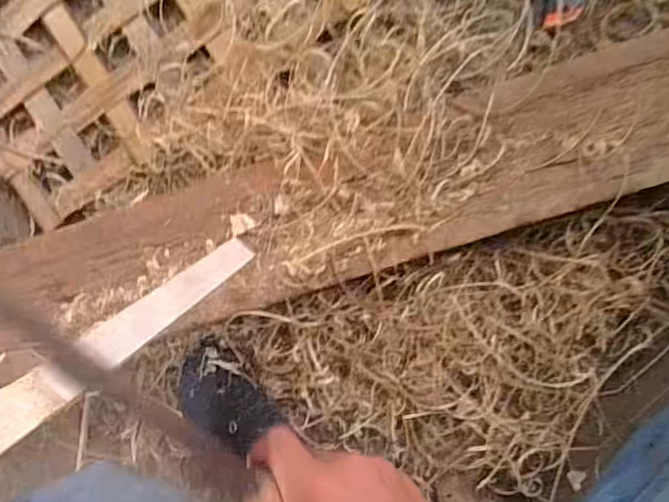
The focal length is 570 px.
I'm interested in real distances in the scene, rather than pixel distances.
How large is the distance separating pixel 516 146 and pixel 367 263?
146 mm

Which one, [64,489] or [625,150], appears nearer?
[64,489]

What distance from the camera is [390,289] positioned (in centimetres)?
47.0

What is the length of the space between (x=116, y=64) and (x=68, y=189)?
0.12m

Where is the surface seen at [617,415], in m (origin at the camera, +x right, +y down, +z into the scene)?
(0.256, 0.150, 0.507)

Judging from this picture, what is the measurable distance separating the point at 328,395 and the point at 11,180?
0.34m

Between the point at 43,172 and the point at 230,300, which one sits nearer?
the point at 230,300

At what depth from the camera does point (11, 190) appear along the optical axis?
1.692 ft

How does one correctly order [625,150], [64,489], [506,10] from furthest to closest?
[506,10] → [625,150] → [64,489]

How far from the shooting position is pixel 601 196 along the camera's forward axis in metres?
0.45

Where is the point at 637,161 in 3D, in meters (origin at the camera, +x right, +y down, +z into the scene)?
(0.228, -0.065, 0.444)

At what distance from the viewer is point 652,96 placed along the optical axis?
1.482ft

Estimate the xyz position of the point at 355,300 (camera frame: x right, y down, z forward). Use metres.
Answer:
(0.017, 0.043, 0.474)

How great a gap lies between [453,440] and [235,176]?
0.30m

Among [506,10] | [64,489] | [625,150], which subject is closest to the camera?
[64,489]

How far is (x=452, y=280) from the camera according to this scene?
484mm

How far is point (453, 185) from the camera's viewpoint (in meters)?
0.46

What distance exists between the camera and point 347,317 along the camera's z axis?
0.48m

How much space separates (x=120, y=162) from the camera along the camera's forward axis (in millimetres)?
505

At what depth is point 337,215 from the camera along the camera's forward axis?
0.46 m

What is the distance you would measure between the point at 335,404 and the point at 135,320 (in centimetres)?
24.6

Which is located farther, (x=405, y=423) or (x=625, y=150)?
(x=405, y=423)

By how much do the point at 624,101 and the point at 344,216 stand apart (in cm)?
23.0
